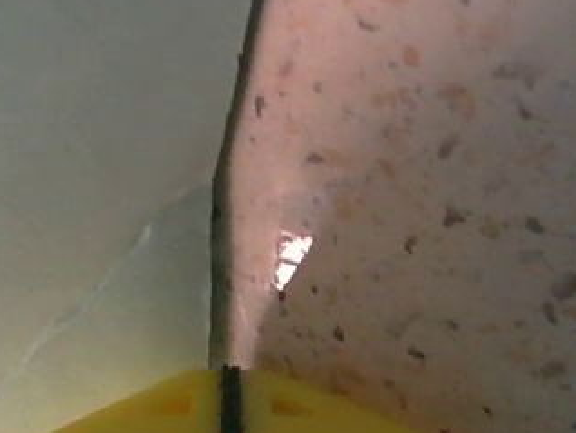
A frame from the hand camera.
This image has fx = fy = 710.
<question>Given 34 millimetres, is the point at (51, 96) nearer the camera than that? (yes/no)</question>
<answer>no</answer>
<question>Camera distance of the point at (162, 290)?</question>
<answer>The estimated depth of the point at (162, 290) from the camera is 90 millimetres.</answer>
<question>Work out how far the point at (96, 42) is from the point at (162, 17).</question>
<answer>The actual distance between the point at (96, 42) and the point at (162, 17) is close to 8 millimetres.</answer>
